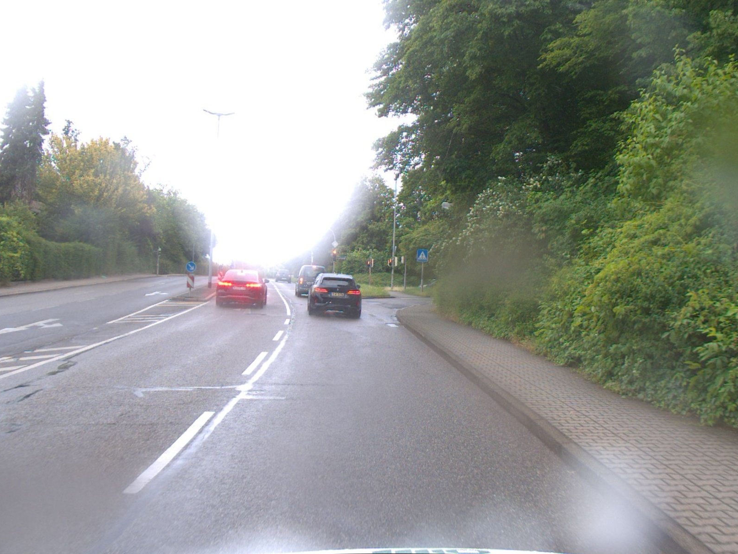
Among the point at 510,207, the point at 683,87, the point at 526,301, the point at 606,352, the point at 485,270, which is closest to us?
the point at 606,352

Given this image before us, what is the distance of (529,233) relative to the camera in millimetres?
20775

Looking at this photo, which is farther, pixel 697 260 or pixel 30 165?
pixel 30 165

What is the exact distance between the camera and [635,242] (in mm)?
9924

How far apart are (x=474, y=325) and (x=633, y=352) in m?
11.2

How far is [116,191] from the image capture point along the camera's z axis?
60600mm

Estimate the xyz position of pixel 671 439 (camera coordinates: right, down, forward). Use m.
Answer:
(2.73, 1.39, 6.64)

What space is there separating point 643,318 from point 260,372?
571 centimetres

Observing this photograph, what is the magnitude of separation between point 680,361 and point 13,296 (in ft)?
97.1

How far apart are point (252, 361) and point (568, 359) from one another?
5.28m

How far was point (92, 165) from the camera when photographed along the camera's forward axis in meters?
61.6

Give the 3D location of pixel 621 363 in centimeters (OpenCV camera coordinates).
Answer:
(338, 110, 986)

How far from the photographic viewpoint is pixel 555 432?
6.79 meters

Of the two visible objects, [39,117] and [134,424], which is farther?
[39,117]

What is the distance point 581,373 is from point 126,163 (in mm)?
57329

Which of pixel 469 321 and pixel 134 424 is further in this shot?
pixel 469 321

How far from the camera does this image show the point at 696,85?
11.6 m

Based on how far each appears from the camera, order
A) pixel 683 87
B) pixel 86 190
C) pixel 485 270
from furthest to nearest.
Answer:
pixel 86 190
pixel 485 270
pixel 683 87

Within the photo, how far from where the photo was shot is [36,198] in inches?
2393

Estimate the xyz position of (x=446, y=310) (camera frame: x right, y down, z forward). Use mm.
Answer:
(3027, 1212, 28824)

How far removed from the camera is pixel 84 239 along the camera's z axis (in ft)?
191

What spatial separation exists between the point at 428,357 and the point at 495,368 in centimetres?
298

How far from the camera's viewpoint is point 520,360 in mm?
12741
